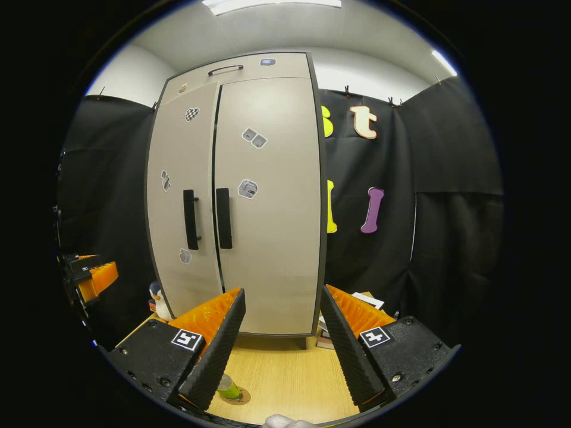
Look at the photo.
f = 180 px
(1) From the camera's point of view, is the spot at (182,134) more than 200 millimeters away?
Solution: Yes.
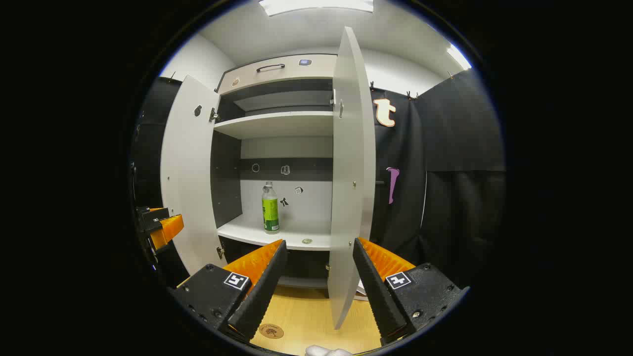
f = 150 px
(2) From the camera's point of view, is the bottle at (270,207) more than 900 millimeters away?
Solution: No.
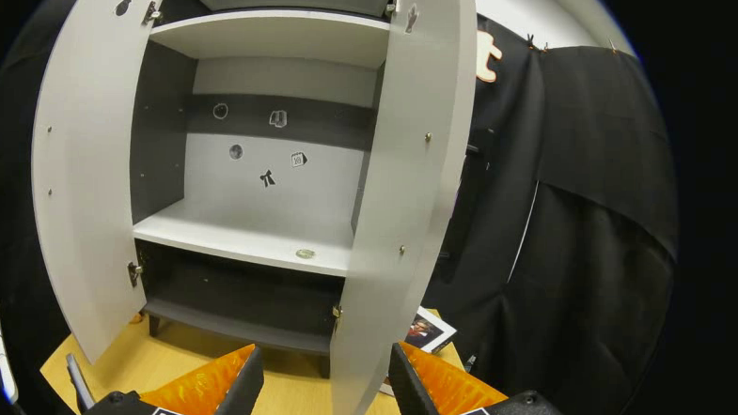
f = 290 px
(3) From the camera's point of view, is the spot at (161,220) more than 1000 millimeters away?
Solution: No.
